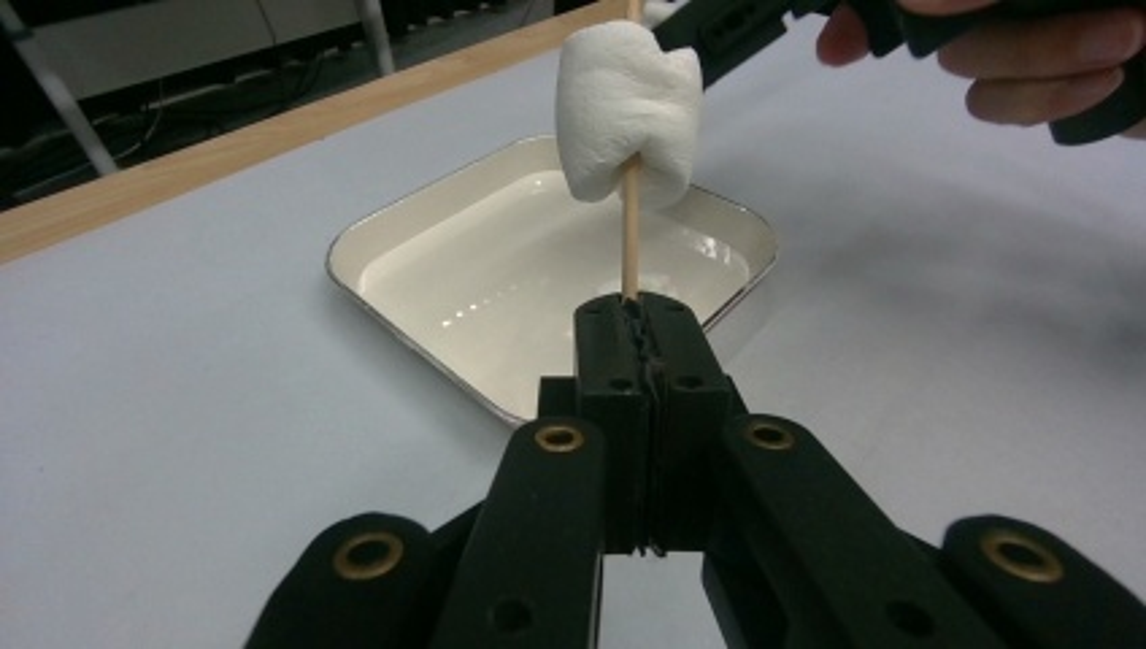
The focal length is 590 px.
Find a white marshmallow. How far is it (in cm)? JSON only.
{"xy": [628, 114], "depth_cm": 17.9}
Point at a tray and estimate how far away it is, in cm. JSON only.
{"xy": [409, 250], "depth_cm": 27.2}
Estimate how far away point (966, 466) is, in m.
0.19
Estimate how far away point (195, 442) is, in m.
0.20
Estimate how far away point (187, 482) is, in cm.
19.0
